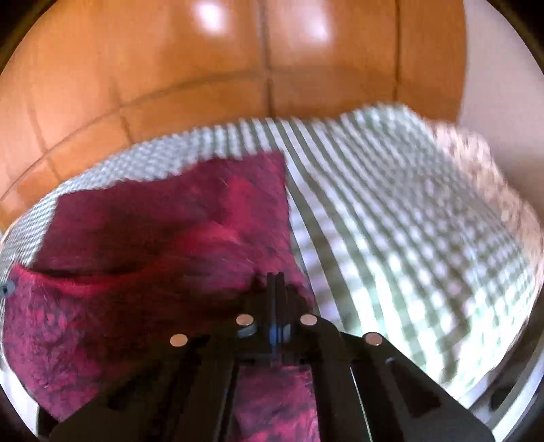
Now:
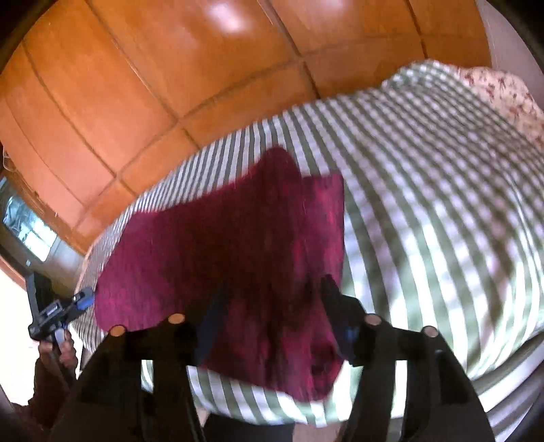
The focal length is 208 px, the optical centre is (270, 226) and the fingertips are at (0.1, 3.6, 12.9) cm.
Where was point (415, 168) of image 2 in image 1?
[368, 213]
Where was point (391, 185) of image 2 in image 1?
[341, 228]
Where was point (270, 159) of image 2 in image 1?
[205, 167]
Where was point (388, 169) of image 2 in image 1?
[338, 209]
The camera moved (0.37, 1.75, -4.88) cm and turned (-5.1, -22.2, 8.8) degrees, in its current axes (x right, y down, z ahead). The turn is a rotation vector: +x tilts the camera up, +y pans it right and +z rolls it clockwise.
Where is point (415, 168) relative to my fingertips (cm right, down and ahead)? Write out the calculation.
Match in image 1: (368, 213)
Lens distortion: too large to triangulate
Depth by eye: about 22.2 cm
Right of the camera: about 19.4 cm
Down from the camera: about -7.8 cm
From the fingertips = (right, down, depth) - fingertips = (19.4, -7.8, 22.2) - (0.1, 3.6, 12.9) = (19.3, -11.4, 9.3) cm
Between the fingers? no
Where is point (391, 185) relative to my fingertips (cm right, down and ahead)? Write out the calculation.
Match in image 1: (341, 228)
Lens distortion: too large to triangulate
Depth by eye: about 21.2 cm
Right of the camera: about 14.3 cm
Down from the camera: about -4.8 cm
From the fingertips = (right, down, depth) - fingertips = (14.3, -4.8, 21.2) - (0.1, 3.6, 12.9) = (14.2, -8.4, 8.3) cm
Between the fingers? no
